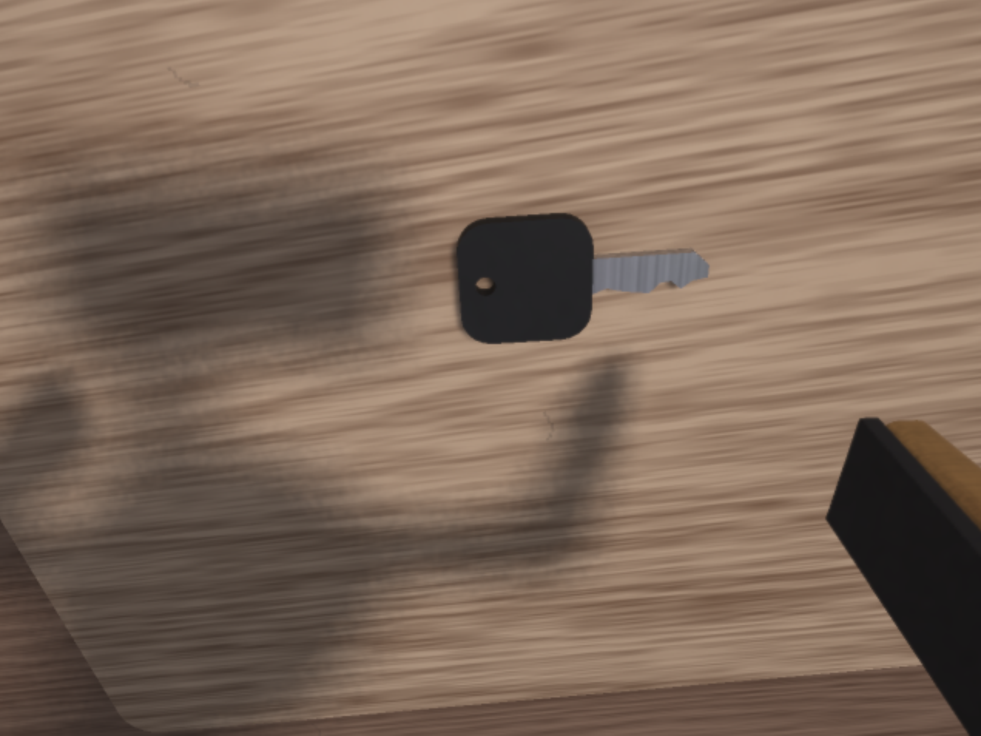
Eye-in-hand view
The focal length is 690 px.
The TCP, moving up or down in the tool frame to center on point column 664, row 43, needs to go four centimetres up.
Along the gripper's pointing direction, the key at column 549, row 276 lies ahead of the fingertips by six centimetres.
To grasp the key at column 549, row 276, the jaws have to slide right.
For alignment with point column 664, row 43, the direction of travel is right.
The along-axis distance from the fingertips to point column 664, row 43 works out to six centimetres.
